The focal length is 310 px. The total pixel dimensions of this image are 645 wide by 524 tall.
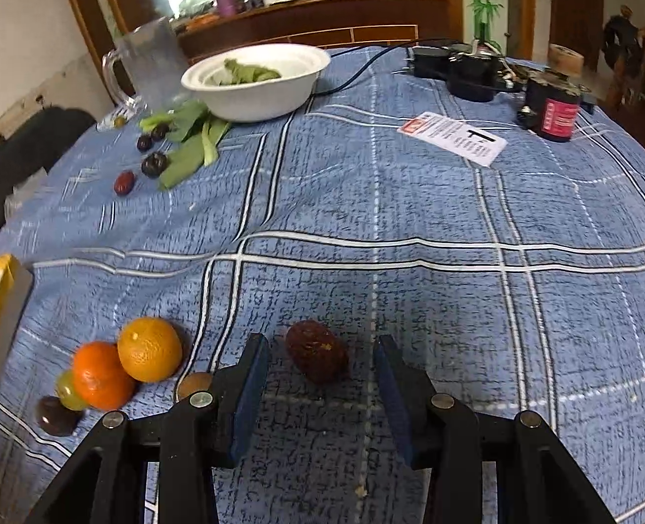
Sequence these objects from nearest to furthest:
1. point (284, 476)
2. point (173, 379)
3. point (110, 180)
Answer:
point (284, 476) < point (173, 379) < point (110, 180)

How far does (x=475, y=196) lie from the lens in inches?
6.82

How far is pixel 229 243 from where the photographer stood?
0.177 m

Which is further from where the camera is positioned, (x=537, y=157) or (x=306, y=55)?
(x=306, y=55)

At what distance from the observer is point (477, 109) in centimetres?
24.8

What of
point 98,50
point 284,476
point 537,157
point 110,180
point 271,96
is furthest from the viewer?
point 98,50

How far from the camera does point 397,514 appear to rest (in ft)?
0.270

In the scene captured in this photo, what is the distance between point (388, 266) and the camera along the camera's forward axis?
0.500ft

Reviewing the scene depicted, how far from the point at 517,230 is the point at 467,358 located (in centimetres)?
8.8

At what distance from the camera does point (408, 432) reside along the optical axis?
6.8 cm

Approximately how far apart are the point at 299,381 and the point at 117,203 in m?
0.244

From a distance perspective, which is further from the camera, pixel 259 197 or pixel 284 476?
pixel 259 197

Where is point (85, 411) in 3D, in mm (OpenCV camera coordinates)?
(-136, 86, 119)

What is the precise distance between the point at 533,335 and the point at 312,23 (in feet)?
3.247

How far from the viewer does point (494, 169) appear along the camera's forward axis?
188mm

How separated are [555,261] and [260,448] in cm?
17.7

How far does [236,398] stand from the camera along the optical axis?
76mm

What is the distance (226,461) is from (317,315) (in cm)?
8.8

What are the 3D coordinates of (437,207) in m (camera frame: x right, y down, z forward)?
(0.069, -0.033, 0.172)

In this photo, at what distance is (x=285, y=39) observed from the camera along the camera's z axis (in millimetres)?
778

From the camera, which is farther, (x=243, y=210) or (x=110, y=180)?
(x=110, y=180)

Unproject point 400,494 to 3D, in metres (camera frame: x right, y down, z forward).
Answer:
(0.030, 0.087, 0.088)

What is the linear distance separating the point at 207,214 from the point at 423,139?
174 mm
